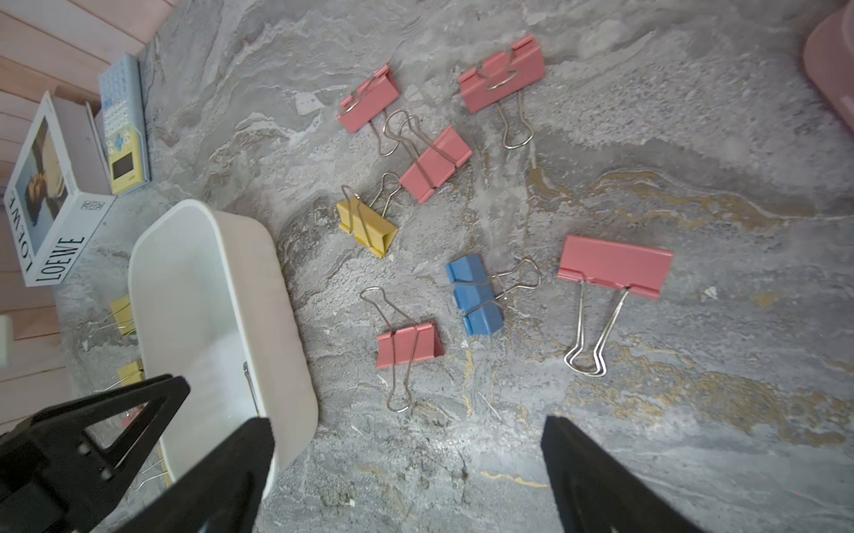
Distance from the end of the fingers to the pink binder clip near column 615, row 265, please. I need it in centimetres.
Measured from the fingertips, the pink binder clip near column 615, row 265 is 14.8 centimetres away.
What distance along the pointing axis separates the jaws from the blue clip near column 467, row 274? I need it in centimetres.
Moving straight along its axis, the tool tip reaches the level of the blue clip near column 467, row 274 after 11.6 centimetres.
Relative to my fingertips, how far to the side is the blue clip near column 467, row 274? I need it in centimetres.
Taken left-right from the claw, the blue clip near column 467, row 274 is located 3.7 centimetres to the right.
